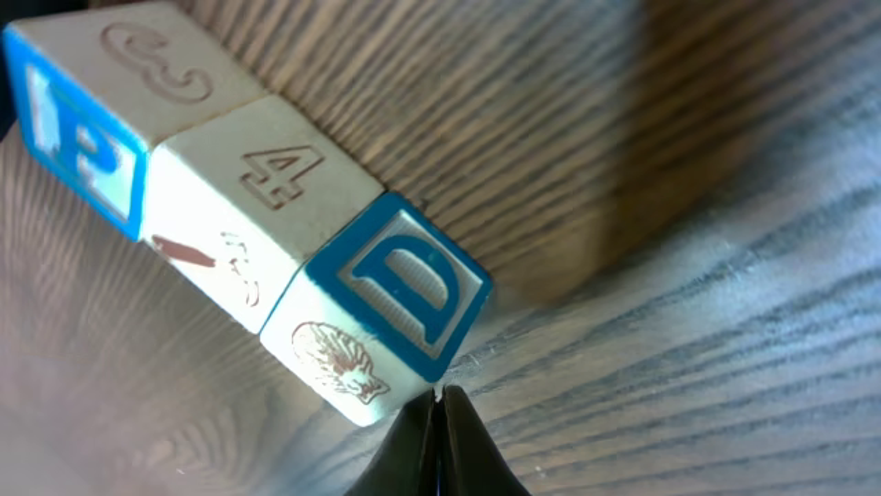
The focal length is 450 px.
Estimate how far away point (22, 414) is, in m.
0.517
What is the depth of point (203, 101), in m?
0.082
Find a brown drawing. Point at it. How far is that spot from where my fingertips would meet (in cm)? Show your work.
Where the fingertips would meet: at (435, 410), depth ≈ 9.5 cm
Brown drawing: at (328, 349), depth ≈ 8.2 cm
Forward = object depth - fingertip depth = 8.2 - 9.5 = -1.3 cm
Right of the fingertips ≈ -2.0 cm
Down from the fingertips ≈ -1.6 cm
Straight-line distance = sqrt(forward^2 + right^2 + down^2) = sqrt((-1.3)^2 + (-2.0)^2 + (-1.6)^2) = 2.9 cm
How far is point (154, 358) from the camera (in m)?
0.219
